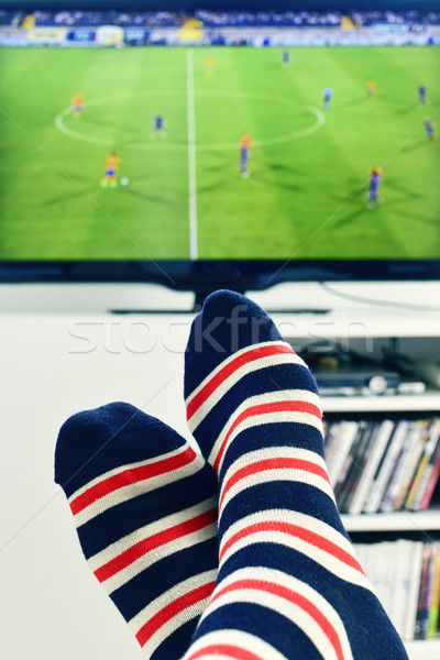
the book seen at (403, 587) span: 0.6 feet
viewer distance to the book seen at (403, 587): 6.3 feet
